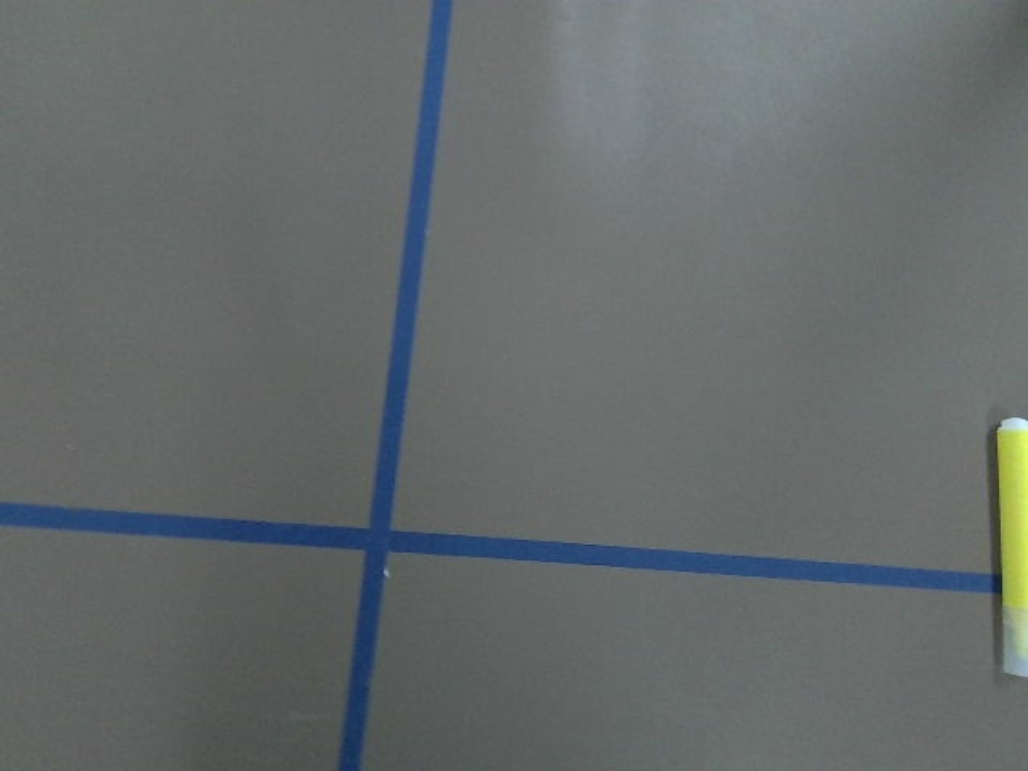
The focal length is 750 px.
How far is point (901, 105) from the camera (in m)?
0.412
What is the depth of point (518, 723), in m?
0.358
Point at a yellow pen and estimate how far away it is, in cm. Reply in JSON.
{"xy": [1012, 546], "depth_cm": 40.2}
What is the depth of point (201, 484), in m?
0.343
